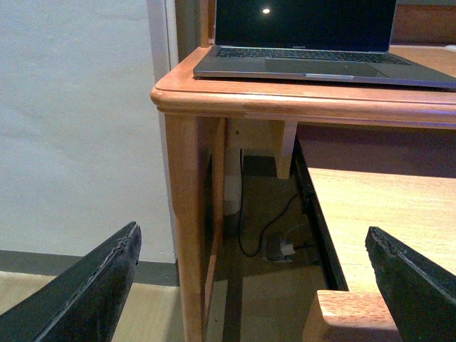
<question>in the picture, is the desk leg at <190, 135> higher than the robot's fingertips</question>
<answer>Yes.</answer>
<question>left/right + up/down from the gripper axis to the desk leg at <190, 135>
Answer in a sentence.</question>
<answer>To line the gripper up with the desk leg at <190, 135> in its own frame, it should move 0.050 metres left and 0.052 metres down.</answer>
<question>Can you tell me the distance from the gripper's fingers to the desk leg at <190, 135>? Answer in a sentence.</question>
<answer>Distance from the claw tips to the desk leg at <190, 135> is estimated at 0.234 metres.</answer>
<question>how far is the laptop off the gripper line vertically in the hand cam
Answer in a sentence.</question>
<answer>The vertical component of the laptop's offset from the gripper axis, in the wrist image, is 0.013 metres up.</answer>
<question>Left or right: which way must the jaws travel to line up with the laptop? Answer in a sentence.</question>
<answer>Relative to the gripper, the laptop is on the right.</answer>
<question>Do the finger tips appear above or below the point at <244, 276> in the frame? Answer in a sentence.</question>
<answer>In the frame, the finger tips are above the point at <244, 276>.</answer>
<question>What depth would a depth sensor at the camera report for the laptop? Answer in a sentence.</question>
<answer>The range from the camera to the laptop is 0.477 metres.</answer>
